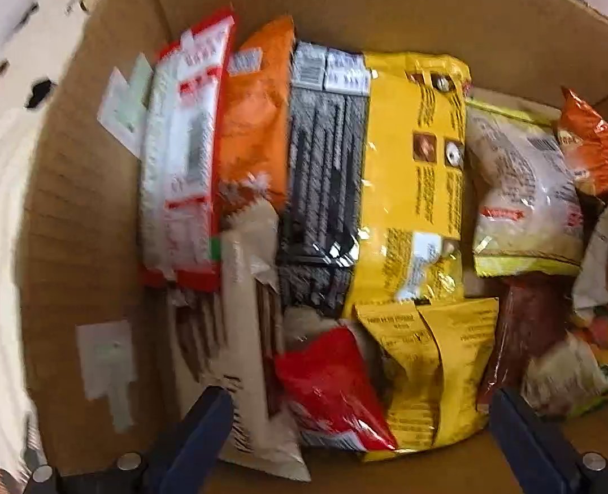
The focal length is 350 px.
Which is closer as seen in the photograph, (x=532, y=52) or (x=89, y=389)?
(x=89, y=389)

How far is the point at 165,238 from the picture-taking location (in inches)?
5.96

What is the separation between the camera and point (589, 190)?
151 millimetres

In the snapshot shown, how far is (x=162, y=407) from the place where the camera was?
16.6 cm

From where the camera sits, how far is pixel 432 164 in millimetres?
161

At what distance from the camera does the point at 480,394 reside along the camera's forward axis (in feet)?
0.508

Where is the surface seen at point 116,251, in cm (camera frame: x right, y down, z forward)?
(-8.7, -0.1, 14.4)

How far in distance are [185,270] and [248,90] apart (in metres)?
0.088

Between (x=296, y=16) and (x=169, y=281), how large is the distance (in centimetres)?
15.1

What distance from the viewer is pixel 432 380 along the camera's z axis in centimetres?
14.4

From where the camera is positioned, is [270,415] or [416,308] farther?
[416,308]

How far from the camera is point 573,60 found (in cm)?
15.2

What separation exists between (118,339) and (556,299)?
241 mm

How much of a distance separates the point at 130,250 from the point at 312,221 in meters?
0.091

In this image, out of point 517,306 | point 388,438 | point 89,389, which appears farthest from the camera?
point 517,306

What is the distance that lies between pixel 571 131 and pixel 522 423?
197 millimetres

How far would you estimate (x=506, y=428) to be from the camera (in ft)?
0.255

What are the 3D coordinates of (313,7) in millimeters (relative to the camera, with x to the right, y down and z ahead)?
(-1, -127, 152)

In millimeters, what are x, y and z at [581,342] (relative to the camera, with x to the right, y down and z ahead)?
(166, 54, 154)

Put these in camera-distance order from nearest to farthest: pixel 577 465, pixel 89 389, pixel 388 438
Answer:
1. pixel 577 465
2. pixel 89 389
3. pixel 388 438

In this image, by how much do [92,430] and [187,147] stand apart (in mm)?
123

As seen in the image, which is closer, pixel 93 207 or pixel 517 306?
pixel 93 207

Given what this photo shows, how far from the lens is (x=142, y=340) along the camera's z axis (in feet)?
0.523
